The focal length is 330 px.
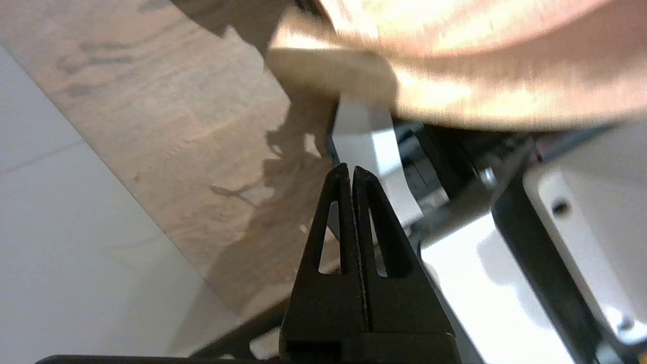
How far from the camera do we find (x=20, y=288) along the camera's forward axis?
0.479 m

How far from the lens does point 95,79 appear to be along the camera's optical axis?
67.5 cm

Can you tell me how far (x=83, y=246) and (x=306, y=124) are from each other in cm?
48.8

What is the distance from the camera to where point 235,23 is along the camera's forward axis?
2.103 ft

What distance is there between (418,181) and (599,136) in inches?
12.01

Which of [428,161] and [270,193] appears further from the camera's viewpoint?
[270,193]

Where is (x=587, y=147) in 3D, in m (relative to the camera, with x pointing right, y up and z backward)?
(0.173, 0.024, -0.215)

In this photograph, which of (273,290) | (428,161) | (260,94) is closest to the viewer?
(428,161)

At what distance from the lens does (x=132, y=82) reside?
67.8 cm

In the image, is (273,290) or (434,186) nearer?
(434,186)

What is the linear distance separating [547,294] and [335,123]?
1.054 feet

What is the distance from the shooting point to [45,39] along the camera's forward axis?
0.646 m

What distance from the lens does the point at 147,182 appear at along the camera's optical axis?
2.514 feet

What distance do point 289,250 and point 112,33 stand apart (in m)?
0.605

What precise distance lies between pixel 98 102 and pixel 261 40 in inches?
14.61

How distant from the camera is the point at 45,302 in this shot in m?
0.499

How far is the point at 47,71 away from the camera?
0.668 m

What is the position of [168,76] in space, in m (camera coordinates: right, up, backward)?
(-0.318, 0.221, -0.675)

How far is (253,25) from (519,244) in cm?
61.3

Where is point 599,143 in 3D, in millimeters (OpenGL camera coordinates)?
(179, 26, -212)

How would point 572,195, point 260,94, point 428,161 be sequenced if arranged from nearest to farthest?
point 572,195 → point 428,161 → point 260,94

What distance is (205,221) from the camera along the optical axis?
81.1 centimetres
